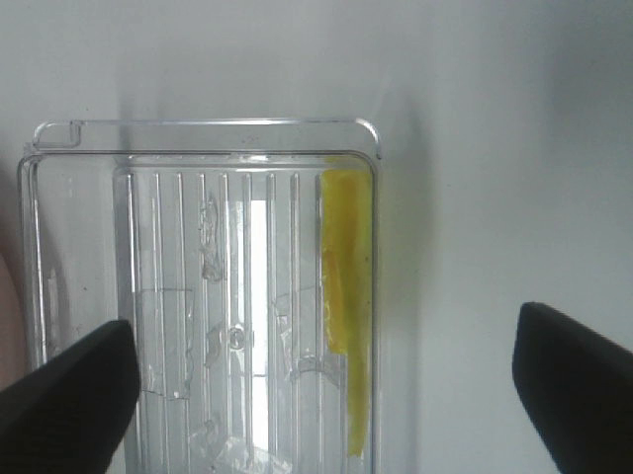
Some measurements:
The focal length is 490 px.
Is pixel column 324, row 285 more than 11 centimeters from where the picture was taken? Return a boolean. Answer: True
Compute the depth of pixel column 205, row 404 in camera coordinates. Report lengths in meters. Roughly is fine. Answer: 0.24
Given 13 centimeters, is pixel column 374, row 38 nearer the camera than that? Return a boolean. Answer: False
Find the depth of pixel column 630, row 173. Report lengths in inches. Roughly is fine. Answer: 8
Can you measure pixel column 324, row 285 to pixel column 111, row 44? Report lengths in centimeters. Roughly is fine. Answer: 15
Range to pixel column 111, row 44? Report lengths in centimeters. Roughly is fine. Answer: 23
